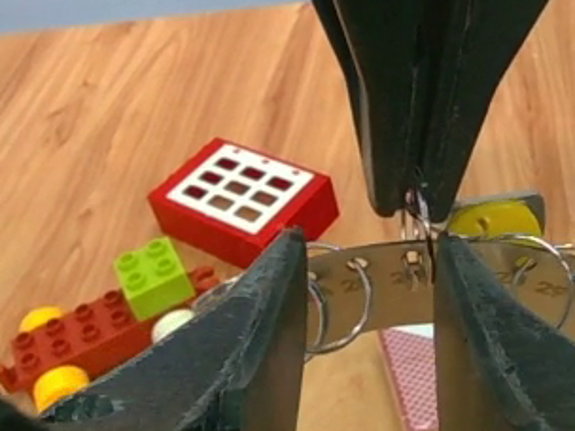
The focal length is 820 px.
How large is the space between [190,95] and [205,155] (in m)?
0.134

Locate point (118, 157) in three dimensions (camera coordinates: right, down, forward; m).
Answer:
(-0.120, -0.042, 0.605)

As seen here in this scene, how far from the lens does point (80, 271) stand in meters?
0.523

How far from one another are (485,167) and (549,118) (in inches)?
2.46

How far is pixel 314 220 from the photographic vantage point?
1.582 feet

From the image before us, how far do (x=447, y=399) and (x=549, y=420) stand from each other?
0.146ft

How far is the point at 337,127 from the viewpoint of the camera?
0.572m

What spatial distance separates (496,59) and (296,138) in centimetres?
44.7

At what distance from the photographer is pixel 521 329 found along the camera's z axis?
3.85 inches

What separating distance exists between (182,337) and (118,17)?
2.604 feet

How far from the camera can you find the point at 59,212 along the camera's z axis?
1.875ft

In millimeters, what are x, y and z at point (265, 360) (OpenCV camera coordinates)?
(-2, 16, 94)

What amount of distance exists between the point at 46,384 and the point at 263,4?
0.488 m

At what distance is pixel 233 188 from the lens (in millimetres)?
499

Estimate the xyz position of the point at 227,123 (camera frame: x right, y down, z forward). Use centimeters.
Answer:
(-4.2, -6.8, 60.4)

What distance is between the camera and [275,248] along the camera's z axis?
135 mm

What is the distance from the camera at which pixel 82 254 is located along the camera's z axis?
53.5 cm

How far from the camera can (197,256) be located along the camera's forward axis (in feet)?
1.648
